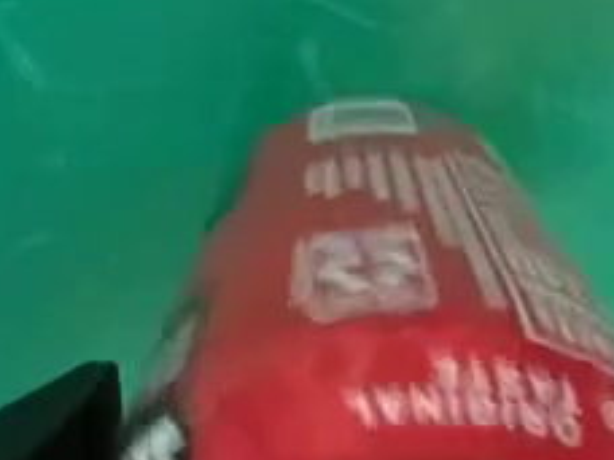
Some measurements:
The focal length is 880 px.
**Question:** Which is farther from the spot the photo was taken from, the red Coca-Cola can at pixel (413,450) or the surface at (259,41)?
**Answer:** Of the pair the red Coca-Cola can at pixel (413,450) and the surface at (259,41), the one farther out is the surface at (259,41).

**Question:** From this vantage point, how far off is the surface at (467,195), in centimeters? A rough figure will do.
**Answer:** The depth of the surface at (467,195) is 12 centimeters.

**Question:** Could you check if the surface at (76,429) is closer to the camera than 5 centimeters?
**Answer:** no

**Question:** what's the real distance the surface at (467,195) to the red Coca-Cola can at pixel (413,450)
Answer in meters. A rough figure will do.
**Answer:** A string stretched from the surface at (467,195) to the red Coca-Cola can at pixel (413,450) would measure 0.06 meters.

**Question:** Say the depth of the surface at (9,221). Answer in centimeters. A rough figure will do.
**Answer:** The camera sees the surface at (9,221) at a depth of 19 centimeters.

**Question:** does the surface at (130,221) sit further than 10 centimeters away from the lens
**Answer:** yes

